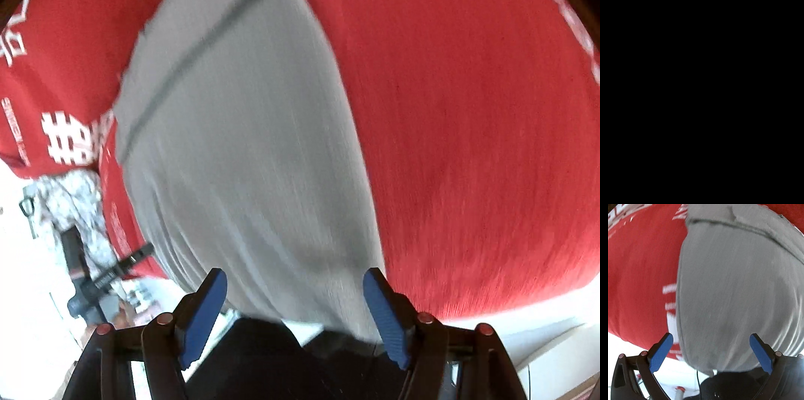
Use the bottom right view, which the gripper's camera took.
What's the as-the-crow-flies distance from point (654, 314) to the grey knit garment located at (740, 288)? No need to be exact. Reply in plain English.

About 0.16 m apart.

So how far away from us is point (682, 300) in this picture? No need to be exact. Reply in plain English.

Depth: 0.15 m.

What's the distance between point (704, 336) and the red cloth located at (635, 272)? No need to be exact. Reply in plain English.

Roughly 0.21 m.

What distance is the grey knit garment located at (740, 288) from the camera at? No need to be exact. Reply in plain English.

0.14 m.

